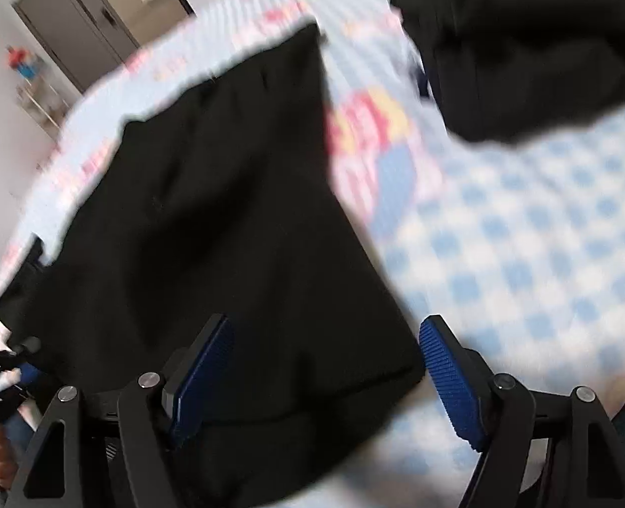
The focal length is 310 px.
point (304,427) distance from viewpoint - 6 inches.
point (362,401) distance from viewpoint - 6 inches.
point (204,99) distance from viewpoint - 16 inches.
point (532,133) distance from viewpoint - 7 inches.
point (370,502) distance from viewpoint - 4 inches.
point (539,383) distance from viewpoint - 4 inches.
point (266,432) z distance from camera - 6 inches.
